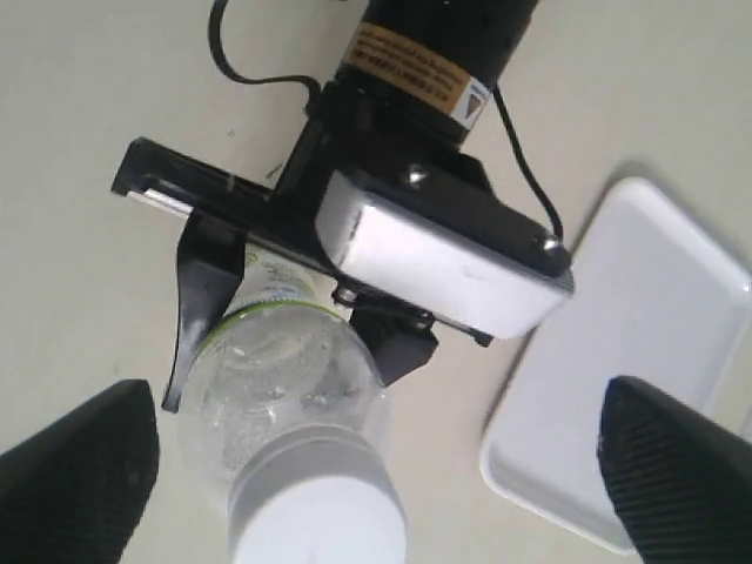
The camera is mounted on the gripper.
For lining up with the bottle near <283, 416>, which lateral direction is correct for the gripper?
left
The cap near <314, 499> left or right of gripper?
left
Does 2 inches of forward motion overshoot the bottle near <283, 416>, in terms of where the gripper's fingertips end up?
Yes
